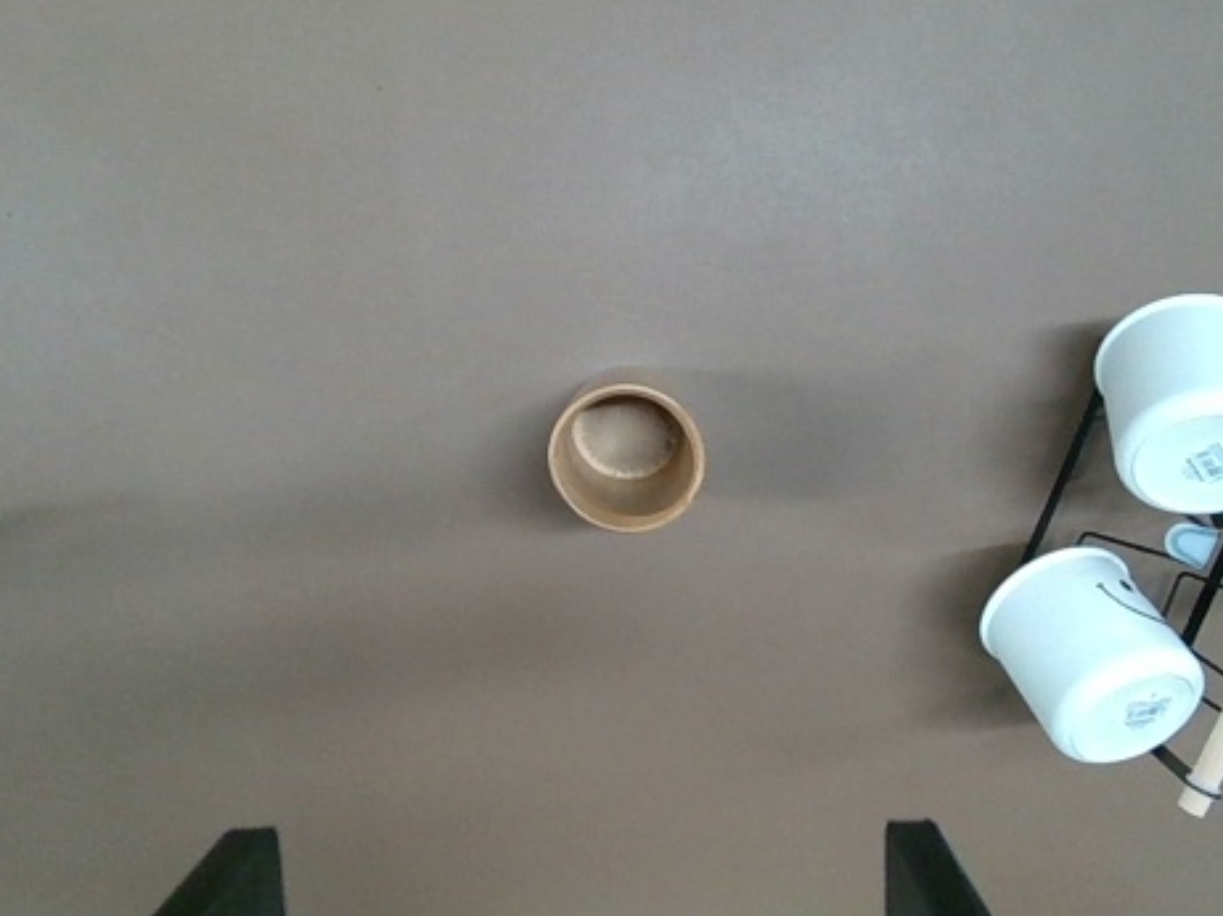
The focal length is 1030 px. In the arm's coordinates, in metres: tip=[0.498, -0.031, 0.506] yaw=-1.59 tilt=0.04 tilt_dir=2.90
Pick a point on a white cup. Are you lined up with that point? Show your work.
White cup: at (1110, 681)
Spot straight below the gripper: (638, 432)
Gap right in the image ≈ 0.244 m
Gap up in the image ≈ -0.113 m
Image right, in the arm's axes = (cos(yaw), sin(yaw)) = (cos(-1.59), sin(-1.59)) = (-0.019, -1.000)
Image up, in the arm's axes = (-sin(yaw), cos(yaw)) = (1.000, -0.019)
Move = gap right × image right + gap up × image up = 0.244 × (-0.019, -1.000) + (-0.113) × (1.000, -0.019) = (-0.118, -0.242) m
Goal = tip + move = (0.498, -0.031) + (-0.118, -0.242) = (0.380, -0.273) m
Length of the move = √((-0.118)² + (-0.242)²) = 0.269 m
Lined up (within 0.02 m)? 0.269 ≥ 0.02, so no
